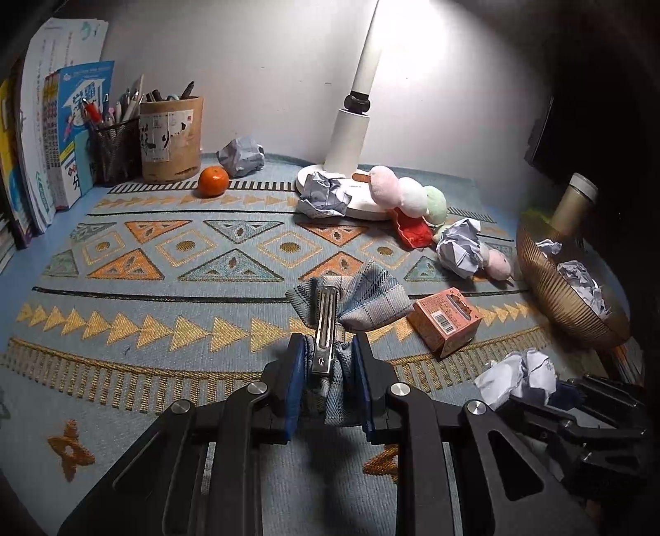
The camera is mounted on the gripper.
Operator: I'm trying to figure out if the orange box @ column 447, row 319 or the pen cup @ column 171, row 138 is closer to the camera. Which?
Robot: orange box
Operator: how far away is the patterned mat @ column 165, row 264 from the orange box @ column 447, row 319
(in meters) Number only.
Robot: 0.236
Operator: Can you tell how far the patterned mat @ column 165, row 264 is from the camera? (in meters) Number only.
Robot: 0.186
